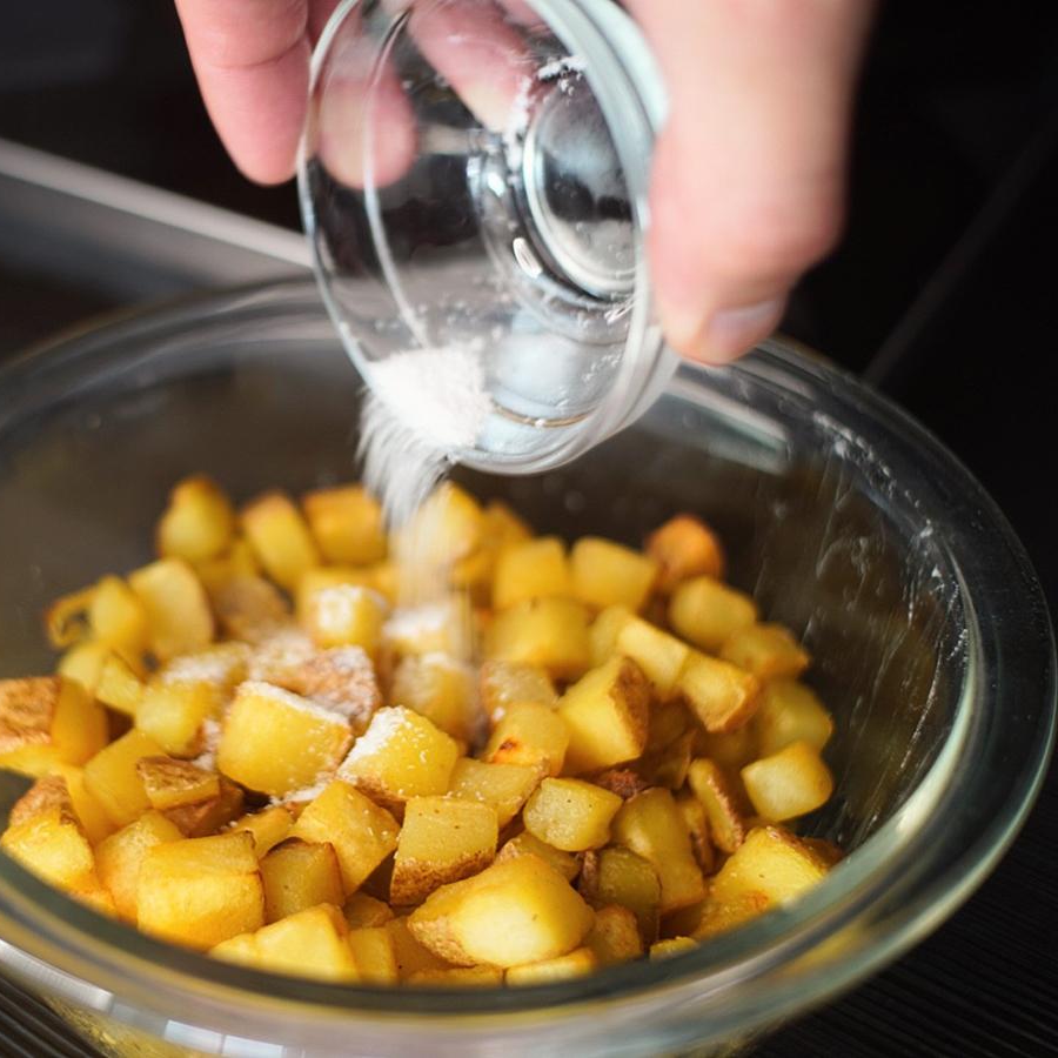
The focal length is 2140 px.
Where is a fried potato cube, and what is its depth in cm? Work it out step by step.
Location: (503, 916)
Edges: (410, 926), (588, 908)
Span in pixels = √((588 - 410)² + (926 - 908)²) = 179 px
Real span ≈ 2.8 cm
Distance = focal length × real span / span in pixels = 2140 × 2.8 / 179 = 33.5 cm
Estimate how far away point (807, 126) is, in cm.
28.2
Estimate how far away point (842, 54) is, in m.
0.28
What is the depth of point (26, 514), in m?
0.43
